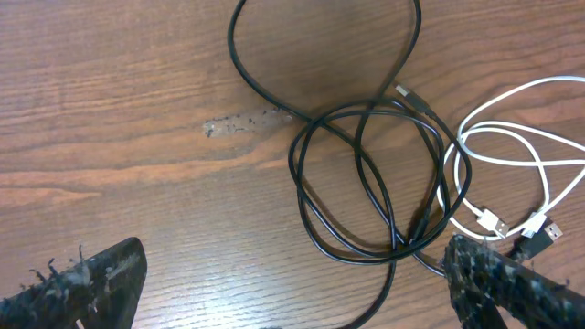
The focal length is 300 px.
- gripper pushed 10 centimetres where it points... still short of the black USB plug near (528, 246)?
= Yes.
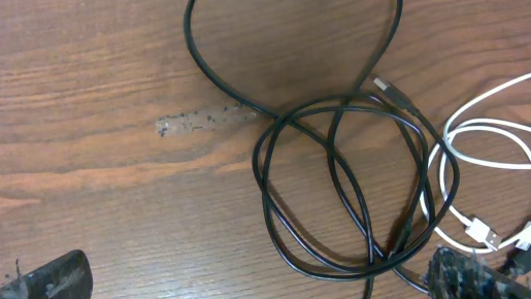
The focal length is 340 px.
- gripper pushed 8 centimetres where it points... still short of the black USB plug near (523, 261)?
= Yes.
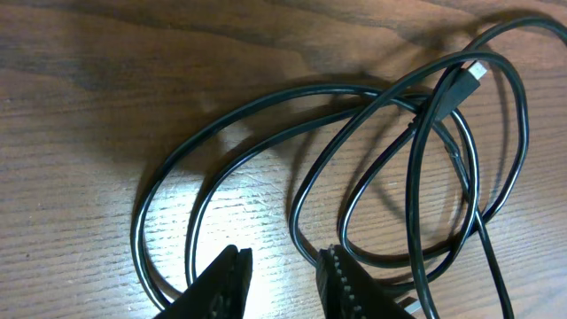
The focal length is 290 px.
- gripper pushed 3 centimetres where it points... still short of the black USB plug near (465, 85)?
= Yes.
